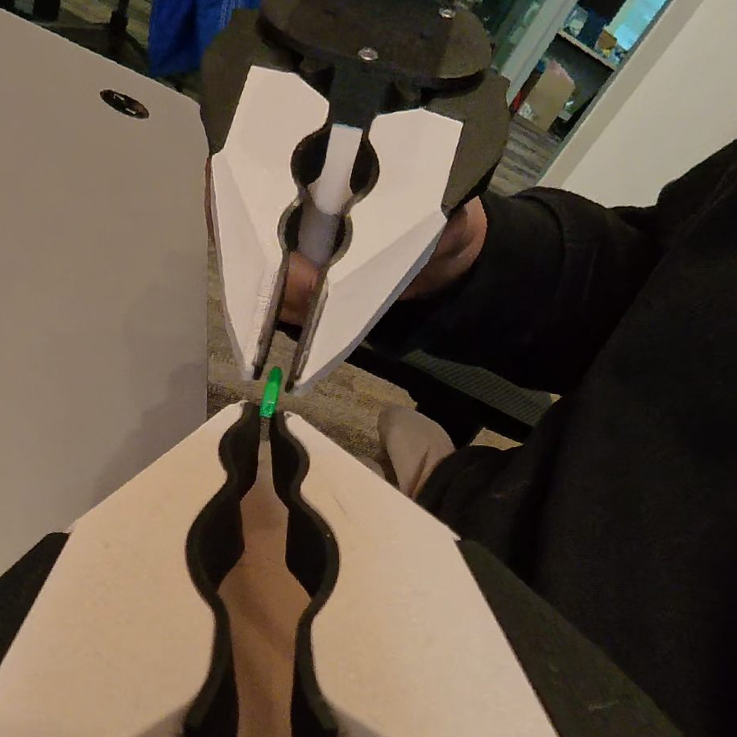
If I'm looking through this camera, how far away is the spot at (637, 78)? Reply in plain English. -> Roughly 2990 mm.
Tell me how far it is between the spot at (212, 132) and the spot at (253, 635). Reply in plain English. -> 176 mm
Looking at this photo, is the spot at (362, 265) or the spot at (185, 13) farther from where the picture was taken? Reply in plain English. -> Looks like the spot at (185, 13).
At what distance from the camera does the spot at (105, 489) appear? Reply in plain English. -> Close to 208 mm.
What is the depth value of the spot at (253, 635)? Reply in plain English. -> Roughly 238 mm from the viewpoint.
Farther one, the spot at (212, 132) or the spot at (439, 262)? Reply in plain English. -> The spot at (439, 262) is the farther one.
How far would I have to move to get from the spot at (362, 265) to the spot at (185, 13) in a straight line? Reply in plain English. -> My estimate is 1941 mm.
